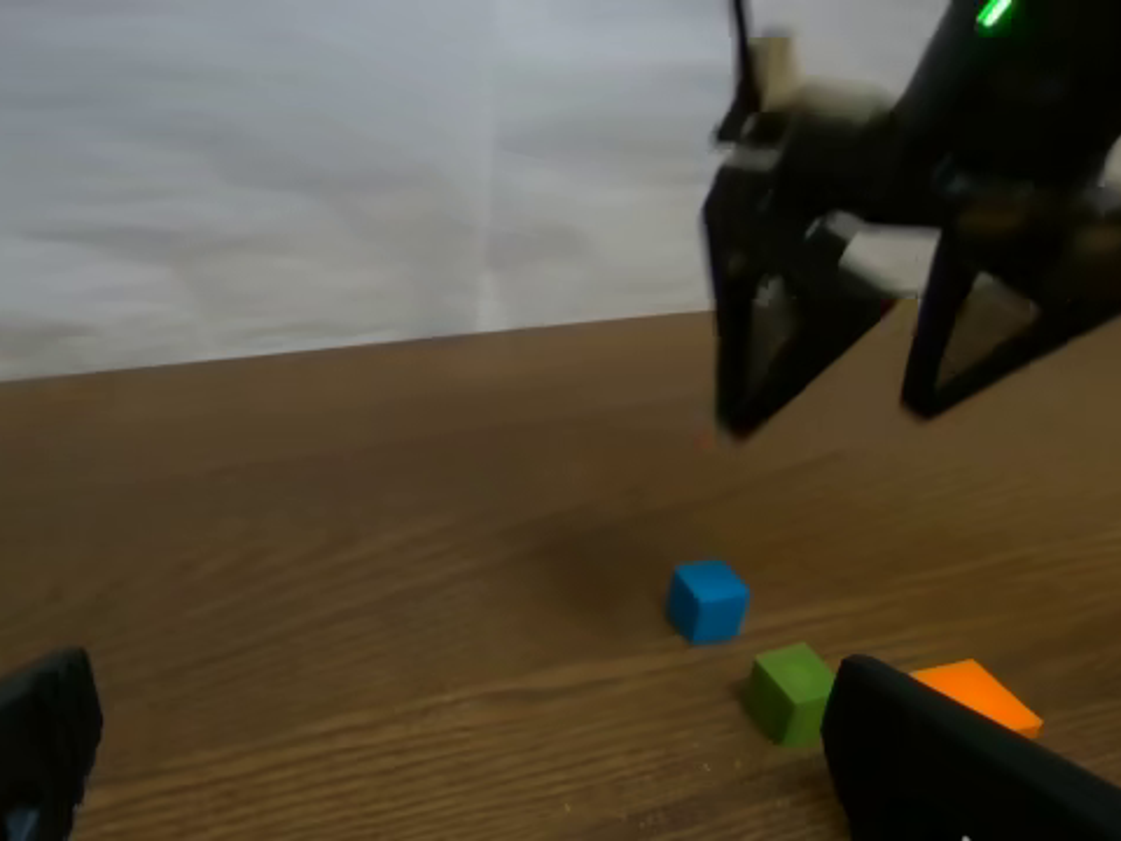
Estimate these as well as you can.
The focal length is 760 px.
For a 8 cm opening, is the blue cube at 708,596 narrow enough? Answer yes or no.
yes
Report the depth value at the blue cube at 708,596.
about 0.348 m
